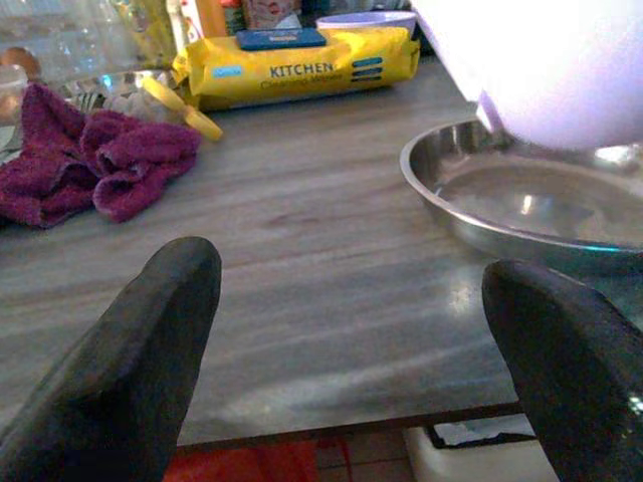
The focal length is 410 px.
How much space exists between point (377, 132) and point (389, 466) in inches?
28.66

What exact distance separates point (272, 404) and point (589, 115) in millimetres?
140

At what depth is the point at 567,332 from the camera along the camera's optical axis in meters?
0.068

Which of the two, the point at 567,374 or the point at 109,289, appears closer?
the point at 567,374

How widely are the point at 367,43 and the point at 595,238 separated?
307 mm

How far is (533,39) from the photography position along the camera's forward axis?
118 millimetres

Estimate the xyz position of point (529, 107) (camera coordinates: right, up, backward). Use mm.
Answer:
(68, 43, -133)

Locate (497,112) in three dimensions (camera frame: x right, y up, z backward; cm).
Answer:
(6.0, 4.4, -14.0)

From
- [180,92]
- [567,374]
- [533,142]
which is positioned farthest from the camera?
[180,92]

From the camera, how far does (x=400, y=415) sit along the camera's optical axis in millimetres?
139

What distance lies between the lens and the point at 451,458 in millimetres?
630

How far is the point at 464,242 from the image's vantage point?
20.0 cm

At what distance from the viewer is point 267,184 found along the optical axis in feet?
0.894

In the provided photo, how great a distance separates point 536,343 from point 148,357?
69mm

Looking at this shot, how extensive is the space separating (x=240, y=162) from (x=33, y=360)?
0.623 feet

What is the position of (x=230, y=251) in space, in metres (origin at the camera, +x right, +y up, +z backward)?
(-0.049, -0.007, -0.210)

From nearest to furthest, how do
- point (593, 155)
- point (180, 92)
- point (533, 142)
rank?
1. point (533, 142)
2. point (593, 155)
3. point (180, 92)

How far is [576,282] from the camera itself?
3.12 inches

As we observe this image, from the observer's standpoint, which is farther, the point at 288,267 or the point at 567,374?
the point at 288,267

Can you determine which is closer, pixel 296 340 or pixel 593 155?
pixel 296 340

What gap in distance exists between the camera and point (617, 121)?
126mm

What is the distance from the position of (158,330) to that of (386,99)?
0.399 meters

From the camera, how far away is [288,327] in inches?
6.42
